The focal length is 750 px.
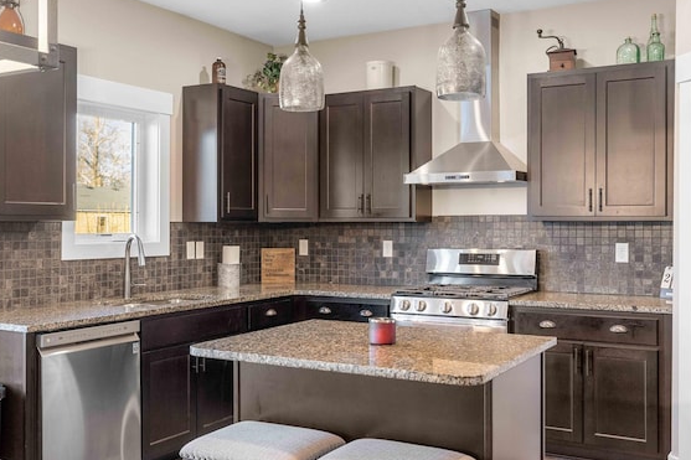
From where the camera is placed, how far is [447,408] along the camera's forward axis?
101 inches

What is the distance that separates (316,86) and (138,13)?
263 cm

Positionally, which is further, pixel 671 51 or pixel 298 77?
pixel 671 51

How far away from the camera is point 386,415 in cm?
269

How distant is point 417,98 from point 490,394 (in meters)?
3.09

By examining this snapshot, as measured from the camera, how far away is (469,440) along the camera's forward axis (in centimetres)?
252

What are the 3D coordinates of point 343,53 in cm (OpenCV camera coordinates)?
(-2, -136, 581)

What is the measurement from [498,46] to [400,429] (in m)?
3.25

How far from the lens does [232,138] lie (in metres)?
5.15

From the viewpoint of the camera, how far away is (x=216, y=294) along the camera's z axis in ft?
15.7

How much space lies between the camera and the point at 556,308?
430 cm

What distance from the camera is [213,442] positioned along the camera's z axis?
2530mm

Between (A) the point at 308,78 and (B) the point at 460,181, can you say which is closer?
(A) the point at 308,78

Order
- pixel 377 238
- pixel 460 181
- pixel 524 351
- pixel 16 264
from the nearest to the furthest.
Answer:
pixel 524 351, pixel 16 264, pixel 460 181, pixel 377 238

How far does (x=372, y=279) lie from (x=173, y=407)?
6.54 ft

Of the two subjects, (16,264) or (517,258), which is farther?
(517,258)

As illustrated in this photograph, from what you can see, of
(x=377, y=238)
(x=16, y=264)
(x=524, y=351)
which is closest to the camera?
(x=524, y=351)

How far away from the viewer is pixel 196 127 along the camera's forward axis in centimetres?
511

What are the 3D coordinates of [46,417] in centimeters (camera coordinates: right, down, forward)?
(-136, 85, 342)

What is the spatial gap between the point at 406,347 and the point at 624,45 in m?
2.82

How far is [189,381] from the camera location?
427 cm

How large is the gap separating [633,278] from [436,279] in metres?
1.33

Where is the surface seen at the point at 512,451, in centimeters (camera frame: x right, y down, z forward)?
(59, 79, 268)
